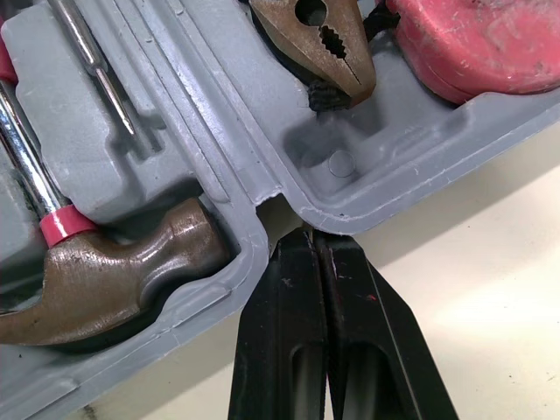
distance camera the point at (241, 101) 9.3 cm.
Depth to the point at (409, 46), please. 9.9 cm.
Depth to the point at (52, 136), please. 9.6 cm.
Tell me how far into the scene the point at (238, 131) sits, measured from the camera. 9.1 cm.
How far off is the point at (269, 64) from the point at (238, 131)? 2.2 cm.
